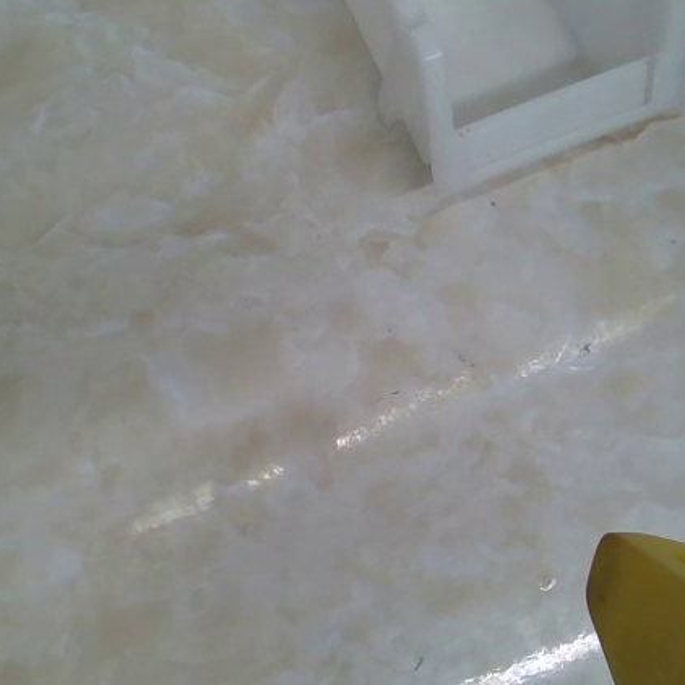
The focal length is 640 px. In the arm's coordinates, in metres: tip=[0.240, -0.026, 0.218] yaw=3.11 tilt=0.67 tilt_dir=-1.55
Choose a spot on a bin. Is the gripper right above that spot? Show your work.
Bin: at (409, 49)
Where the gripper would land: (289, 501)
Gap right in the picture ≈ 0.048 m
Gap up in the picture ≈ 0.179 m
Picture right, in the arm's axes = (cos(yaw), sin(yaw)) = (cos(3.11), sin(3.11)) = (-1.000, 0.032)
Picture up, in the arm's axes = (-sin(yaw), cos(yaw)) = (-0.032, -1.000)
Move = gap right × picture right + gap up × picture up = 0.048 × (-1.000, 0.032) + 0.179 × (-0.032, -1.000) = (-0.054, -0.177) m
Goal = tip + move = (0.240, -0.026) + (-0.054, -0.177) = (0.186, -0.203) m
Distance to move = √((-0.054)² + (-0.177)²) = 0.185 m
Lined up (within 0.02 m)? 0.185 ≥ 0.02, so no
